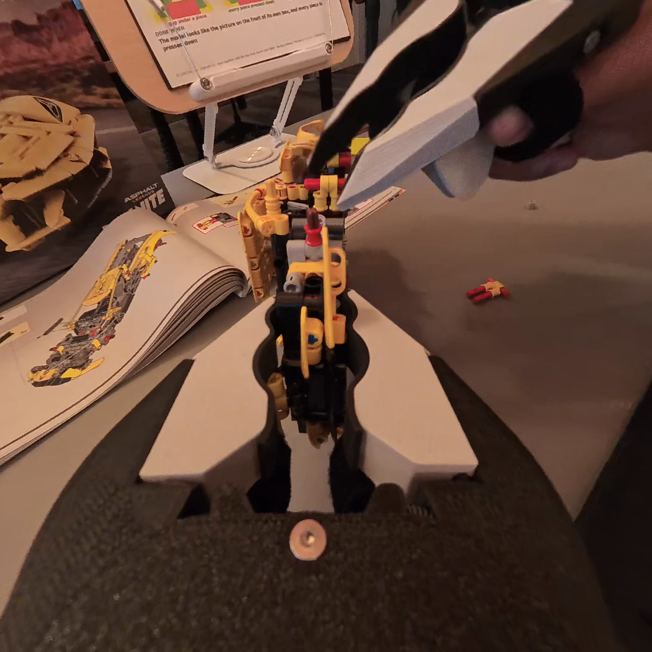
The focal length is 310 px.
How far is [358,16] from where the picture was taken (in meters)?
3.37

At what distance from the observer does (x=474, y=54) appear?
0.398 feet

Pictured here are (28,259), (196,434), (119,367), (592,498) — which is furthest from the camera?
(28,259)

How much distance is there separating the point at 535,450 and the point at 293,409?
0.16 m

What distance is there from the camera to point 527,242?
0.32 m

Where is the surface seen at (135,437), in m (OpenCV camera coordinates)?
(-0.043, 0.025, 0.068)

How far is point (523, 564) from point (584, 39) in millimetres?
154

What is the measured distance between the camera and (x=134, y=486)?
6.0 centimetres

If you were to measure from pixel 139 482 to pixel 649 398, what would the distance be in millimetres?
269

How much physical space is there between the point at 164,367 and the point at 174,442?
0.21 m

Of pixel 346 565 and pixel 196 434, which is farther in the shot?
pixel 196 434

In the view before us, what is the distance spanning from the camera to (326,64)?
0.45 metres

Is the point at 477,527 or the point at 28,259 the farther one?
the point at 28,259

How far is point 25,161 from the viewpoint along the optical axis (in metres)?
0.30

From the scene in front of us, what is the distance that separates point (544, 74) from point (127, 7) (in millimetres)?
419

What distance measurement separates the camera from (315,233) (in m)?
0.13

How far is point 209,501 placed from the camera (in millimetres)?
63

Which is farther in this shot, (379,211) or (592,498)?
(379,211)

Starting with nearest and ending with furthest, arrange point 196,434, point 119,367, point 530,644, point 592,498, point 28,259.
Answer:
point 530,644
point 196,434
point 592,498
point 119,367
point 28,259

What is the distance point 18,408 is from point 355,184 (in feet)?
0.99

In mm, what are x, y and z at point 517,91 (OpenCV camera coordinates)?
(69, -85, 115)

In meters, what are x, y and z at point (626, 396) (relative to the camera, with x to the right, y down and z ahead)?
(0.192, 0.045, 0.206)

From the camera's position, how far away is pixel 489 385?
8.63 inches
